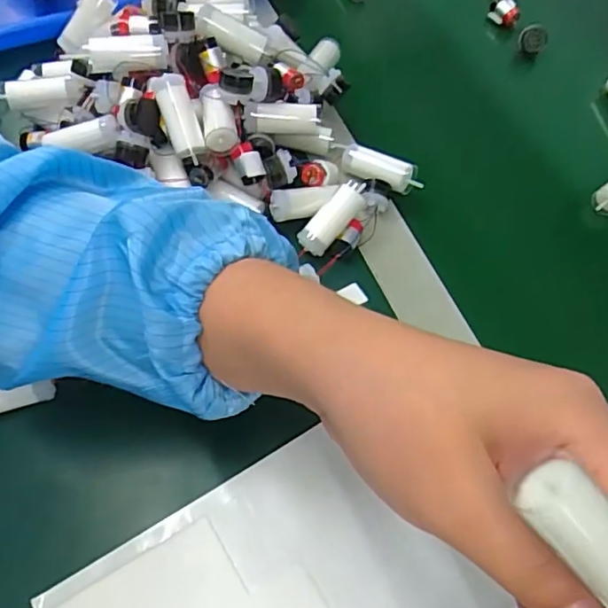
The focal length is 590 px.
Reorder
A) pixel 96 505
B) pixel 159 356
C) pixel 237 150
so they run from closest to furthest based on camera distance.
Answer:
pixel 159 356 < pixel 96 505 < pixel 237 150

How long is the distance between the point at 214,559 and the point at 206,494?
0.108ft

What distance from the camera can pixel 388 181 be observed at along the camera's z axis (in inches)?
16.40

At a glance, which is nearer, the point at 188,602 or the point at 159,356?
the point at 159,356

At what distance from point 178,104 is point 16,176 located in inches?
5.30

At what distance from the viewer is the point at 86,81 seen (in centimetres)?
39.9

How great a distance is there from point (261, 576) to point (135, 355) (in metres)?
0.132

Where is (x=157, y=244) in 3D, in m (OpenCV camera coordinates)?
(-0.057, -0.023, 0.229)

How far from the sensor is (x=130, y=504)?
1.057ft

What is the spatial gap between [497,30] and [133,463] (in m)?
0.513

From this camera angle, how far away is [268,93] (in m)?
0.389

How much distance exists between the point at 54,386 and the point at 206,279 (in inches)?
5.91

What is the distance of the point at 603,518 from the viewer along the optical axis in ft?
0.508

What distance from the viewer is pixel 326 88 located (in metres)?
0.425

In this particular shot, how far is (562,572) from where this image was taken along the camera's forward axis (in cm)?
18.3

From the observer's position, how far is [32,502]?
0.318m

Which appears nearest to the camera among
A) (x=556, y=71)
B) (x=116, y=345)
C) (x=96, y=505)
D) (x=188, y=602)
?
(x=116, y=345)

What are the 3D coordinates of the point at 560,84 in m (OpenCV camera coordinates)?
(0.399, -0.341, 0.913)

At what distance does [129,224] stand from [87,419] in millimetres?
153

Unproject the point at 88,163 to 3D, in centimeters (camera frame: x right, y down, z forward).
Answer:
(-10.8, -7.0, 29.4)

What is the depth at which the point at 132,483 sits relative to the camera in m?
0.326

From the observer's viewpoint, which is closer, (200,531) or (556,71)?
(200,531)

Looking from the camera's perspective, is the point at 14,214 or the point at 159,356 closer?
the point at 159,356
